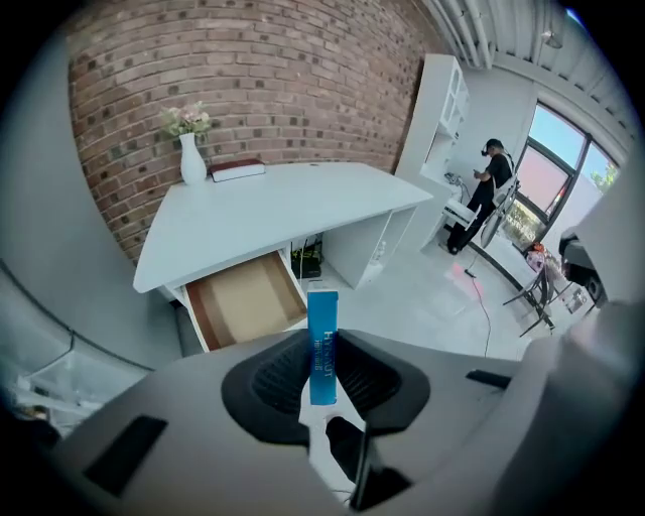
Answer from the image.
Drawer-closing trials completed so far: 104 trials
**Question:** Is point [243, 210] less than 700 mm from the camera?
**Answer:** yes

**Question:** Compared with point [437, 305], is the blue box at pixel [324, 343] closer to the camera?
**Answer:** yes

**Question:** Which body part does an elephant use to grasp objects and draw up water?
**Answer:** An elephant uses its trunk to grasp objects and draw up water.

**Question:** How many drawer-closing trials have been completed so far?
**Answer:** A total of 104 trials have been completed so far.

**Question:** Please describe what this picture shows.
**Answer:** A wide-angle view shows a gripper holding a slim blue item in front of a white desk with an open drawer, with a brick wall behind it and a person standing near a window.

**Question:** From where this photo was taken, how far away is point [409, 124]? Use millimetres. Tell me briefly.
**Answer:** It's 1243 mm away.

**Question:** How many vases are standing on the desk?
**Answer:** One vase

